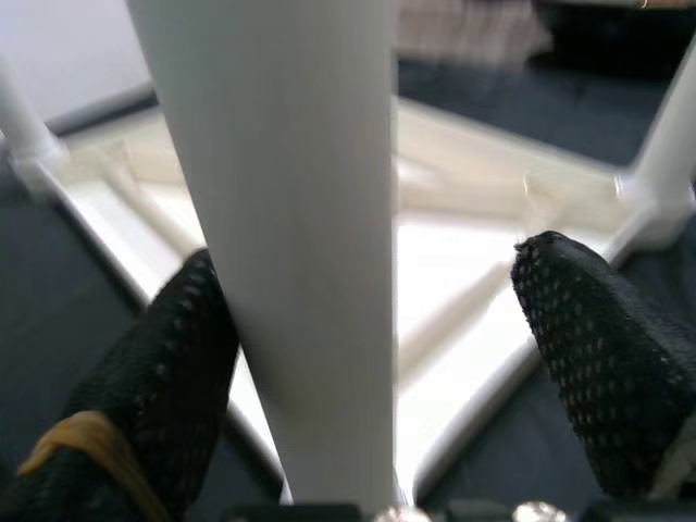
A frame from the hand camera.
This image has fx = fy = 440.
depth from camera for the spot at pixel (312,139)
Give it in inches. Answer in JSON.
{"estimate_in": 2.4}
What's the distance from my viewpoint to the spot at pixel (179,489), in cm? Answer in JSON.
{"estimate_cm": 6.3}
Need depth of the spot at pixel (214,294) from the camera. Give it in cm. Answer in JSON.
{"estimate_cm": 7.9}
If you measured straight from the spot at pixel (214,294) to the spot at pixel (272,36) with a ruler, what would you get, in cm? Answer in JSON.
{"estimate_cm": 4.5}
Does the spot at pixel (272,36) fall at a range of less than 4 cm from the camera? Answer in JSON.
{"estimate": false}
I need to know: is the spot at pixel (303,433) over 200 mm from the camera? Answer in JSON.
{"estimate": false}
